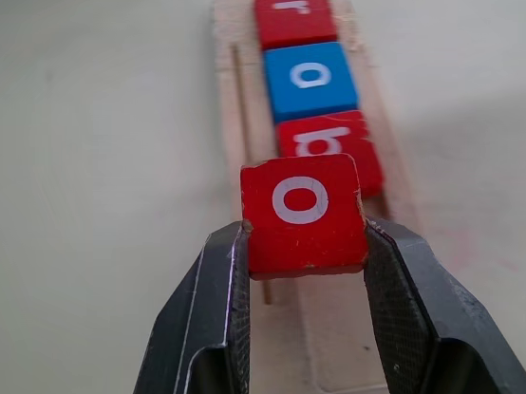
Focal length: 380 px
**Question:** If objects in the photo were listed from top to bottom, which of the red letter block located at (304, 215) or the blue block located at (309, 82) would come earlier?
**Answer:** the blue block

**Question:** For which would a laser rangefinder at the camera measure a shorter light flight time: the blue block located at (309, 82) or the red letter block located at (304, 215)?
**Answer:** the red letter block

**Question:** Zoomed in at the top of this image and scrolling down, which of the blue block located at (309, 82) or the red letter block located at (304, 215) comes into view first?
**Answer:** the blue block

